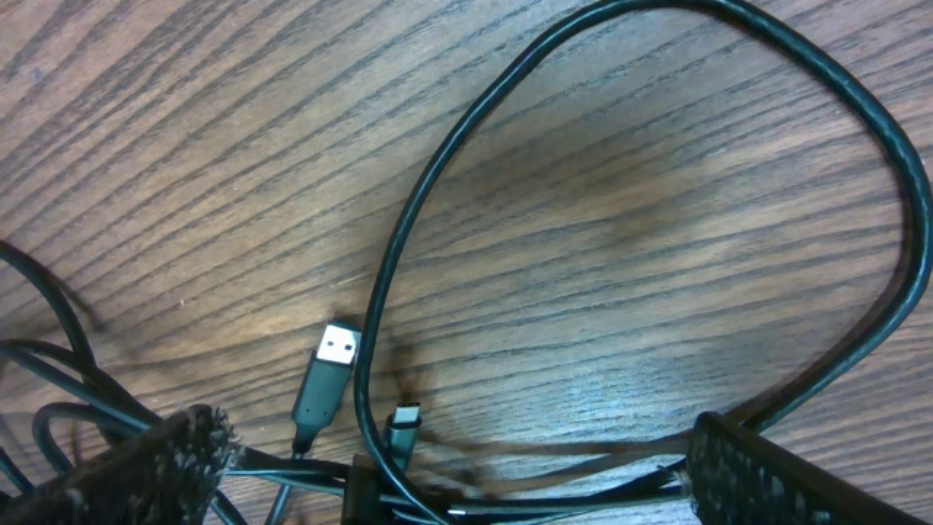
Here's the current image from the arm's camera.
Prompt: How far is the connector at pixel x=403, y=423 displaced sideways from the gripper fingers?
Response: Left by 2.0 cm

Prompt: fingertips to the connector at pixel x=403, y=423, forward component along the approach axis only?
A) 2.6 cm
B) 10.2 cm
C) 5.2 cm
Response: C

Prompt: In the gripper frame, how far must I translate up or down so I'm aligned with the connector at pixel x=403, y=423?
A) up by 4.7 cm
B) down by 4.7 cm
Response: B

